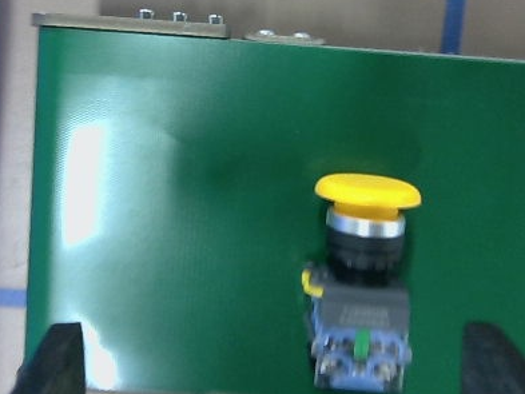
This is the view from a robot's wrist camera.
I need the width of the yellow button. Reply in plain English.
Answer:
Around 0.018m, I'd say.
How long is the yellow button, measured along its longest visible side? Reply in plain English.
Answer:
I'd say 0.042m.
